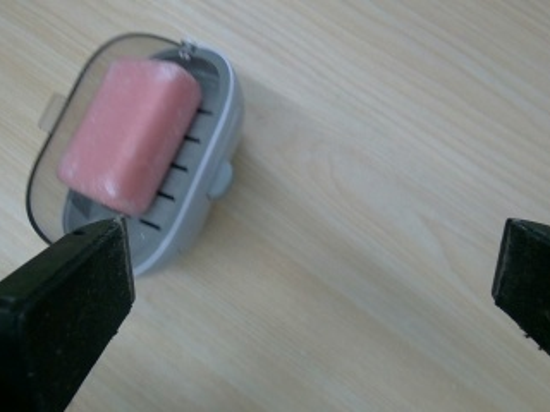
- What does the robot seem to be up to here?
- It may be about to handle the soap or its container, but its open gripper isn't holding anything yet.
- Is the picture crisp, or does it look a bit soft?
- It looks a bit soft and slightly blurry, with fairly dim lighting.
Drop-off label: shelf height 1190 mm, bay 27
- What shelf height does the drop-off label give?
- The label gives a shelf height of 1190 mm.
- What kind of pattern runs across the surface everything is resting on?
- Light wood grain
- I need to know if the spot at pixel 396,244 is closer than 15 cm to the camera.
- no
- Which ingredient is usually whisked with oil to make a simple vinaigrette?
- Vinegar
